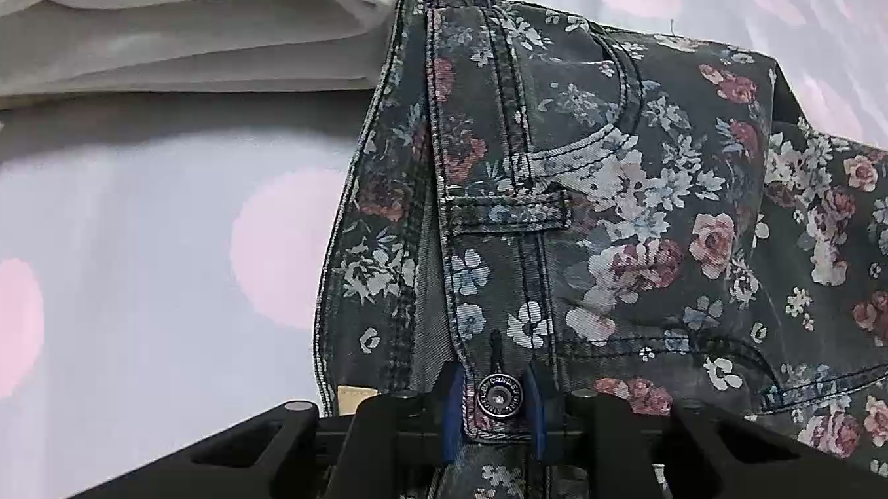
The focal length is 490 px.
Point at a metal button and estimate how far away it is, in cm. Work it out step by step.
Pixel: (499, 397)
Edges: (499, 373), (499, 421)
Span in the image = 421 - 373 = 48 px
Real span ~ 1.5 cm
Depth = focal length * real span / span in the image = 490 * 1.5 / 48 = 15.3 cm
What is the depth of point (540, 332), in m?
0.15
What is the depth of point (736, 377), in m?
0.16
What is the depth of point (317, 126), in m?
0.18
